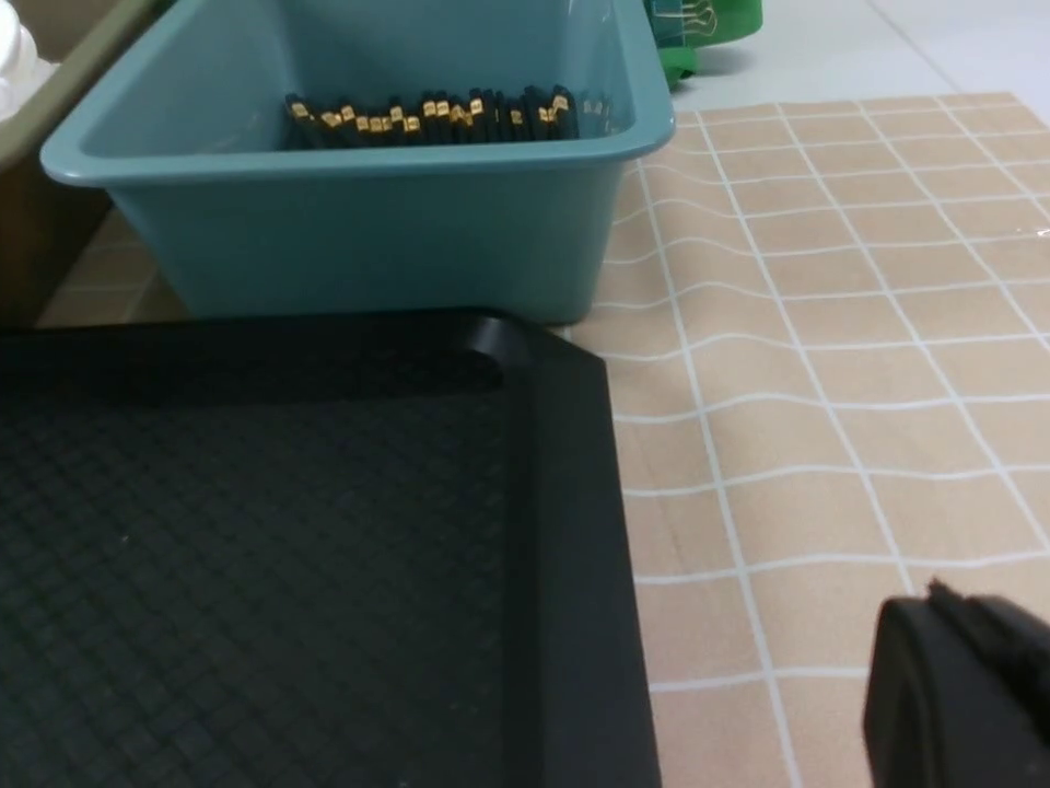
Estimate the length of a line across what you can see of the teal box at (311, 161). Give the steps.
Physical size ~ 20.3 cm
Edges: (43, 161), (628, 161)
Apparent size = 628 - 43 = 585 px
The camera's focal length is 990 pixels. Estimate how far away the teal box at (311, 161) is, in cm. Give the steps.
Depth = focal length * physical size / apparent size = 990 * 20.3 / 585 = 34.4 cm
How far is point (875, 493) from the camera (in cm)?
32.1
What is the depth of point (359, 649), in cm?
28.1
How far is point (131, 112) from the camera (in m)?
0.397
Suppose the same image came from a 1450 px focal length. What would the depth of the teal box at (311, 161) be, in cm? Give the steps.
Depth = focal length * physical size / apparent size = 1450 * 20.3 / 585 = 50.3 cm
